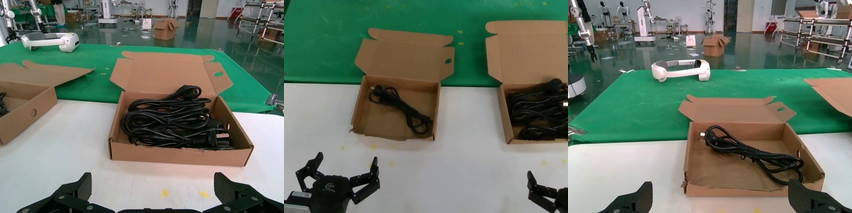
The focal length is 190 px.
(1) Please identify which of pixel (830, 155) and pixel (842, 29) is nearest the camera.
Solution: Pixel (830, 155)
(2) Pixel (687, 188) closer than 0.7 ft to the lens? (yes/no)
Solution: No
(3) depth of pixel (761, 56)
Solution: 13.3 ft
